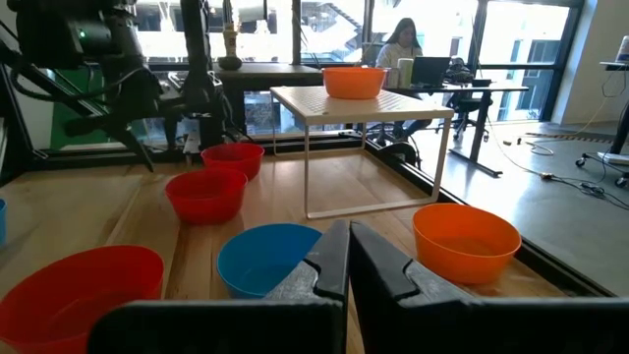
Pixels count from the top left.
Calculate the distance from the spot at pixel 357,286 to the seated person at 402,44. In centimetres, please.
311.1 cm
Say whether the spot at pixel 357,286 sits closer to the lens than the seated person at 402,44 does. (yes/no)
Yes
Could you figure out which of the spot at pixel 226,253 and the spot at pixel 38,77 is farther away?
The spot at pixel 38,77
Depth to the spot at pixel 496,61, please. In centimetres, please.
380.9 cm
Camera-to-spot at pixel 61,91 range, in centimetres?
60.8 cm
What depth would a depth sensor at the camera report for the spot at pixel 131,243, in centimetres?
42.0 cm
From where this photo was taken, how far away is the spot at pixel 368,112, in centimetres?
45.4 cm
Checking: how far is the spot at pixel 368,112 from the spot at pixel 131,243, in centimetres?
35.9 cm
